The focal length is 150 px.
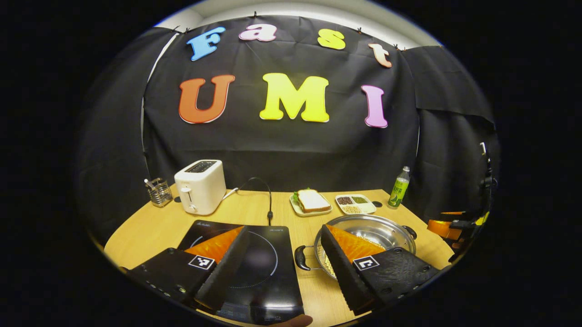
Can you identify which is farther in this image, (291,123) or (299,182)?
(299,182)

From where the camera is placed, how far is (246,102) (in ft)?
2.174

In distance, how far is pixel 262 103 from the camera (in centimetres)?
67.6

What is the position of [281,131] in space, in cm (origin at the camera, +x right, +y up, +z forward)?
(-3.9, 20.1, 72.1)

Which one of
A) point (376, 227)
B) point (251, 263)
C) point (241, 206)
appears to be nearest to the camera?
point (251, 263)

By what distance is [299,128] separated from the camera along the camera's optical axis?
2.387 ft

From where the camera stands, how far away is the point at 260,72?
629 millimetres

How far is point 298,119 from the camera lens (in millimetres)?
717

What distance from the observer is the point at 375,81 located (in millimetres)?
704

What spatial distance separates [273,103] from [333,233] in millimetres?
724

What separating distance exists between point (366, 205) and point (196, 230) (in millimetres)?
638

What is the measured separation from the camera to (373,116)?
0.757 metres

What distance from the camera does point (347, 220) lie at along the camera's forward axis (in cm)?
38.7

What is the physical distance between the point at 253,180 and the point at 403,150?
42.55 inches

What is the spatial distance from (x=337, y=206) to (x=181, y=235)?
0.589 m

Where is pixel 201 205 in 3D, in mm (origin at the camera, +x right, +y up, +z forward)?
(-291, -148, 400)

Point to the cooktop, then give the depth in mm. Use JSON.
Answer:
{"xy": [259, 267], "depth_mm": 222}

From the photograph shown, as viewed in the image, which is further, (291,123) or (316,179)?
(316,179)
